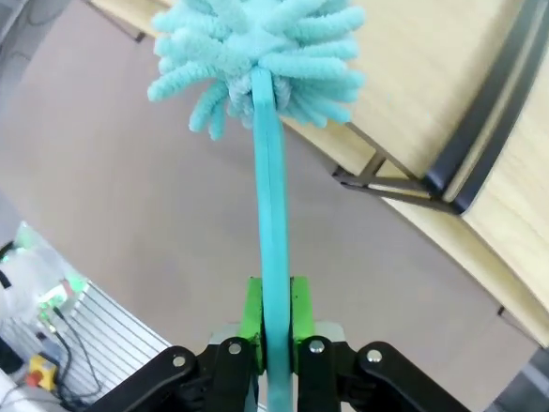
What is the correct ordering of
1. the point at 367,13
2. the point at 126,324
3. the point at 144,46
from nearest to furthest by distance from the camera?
the point at 367,13
the point at 144,46
the point at 126,324

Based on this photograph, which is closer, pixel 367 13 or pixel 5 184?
pixel 367 13

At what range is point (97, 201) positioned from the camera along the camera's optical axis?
525 mm

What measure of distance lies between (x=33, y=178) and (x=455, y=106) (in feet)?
2.18

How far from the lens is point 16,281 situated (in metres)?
0.54

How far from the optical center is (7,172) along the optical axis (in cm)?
52.8

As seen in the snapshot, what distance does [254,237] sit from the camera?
0.52 meters

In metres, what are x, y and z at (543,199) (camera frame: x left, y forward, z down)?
(-0.170, 0.165, -0.006)

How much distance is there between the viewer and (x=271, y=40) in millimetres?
118

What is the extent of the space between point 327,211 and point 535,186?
0.36 meters

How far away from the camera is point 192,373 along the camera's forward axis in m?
0.09

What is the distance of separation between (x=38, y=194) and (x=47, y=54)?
0.27 m

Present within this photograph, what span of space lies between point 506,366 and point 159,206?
2.453 feet

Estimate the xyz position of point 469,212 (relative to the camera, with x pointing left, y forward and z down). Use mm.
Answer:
(-109, 167, 3)

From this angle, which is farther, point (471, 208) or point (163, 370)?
point (471, 208)

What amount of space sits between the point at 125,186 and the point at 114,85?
174 mm

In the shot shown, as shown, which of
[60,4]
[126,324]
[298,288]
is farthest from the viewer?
[60,4]

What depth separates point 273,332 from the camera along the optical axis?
112mm

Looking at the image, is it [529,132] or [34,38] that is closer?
[529,132]

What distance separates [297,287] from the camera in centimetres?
12.9

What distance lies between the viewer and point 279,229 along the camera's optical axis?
11.3 centimetres

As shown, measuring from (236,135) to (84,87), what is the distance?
11.56 inches

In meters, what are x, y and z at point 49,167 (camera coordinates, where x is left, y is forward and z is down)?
(0.412, 0.523, -0.074)
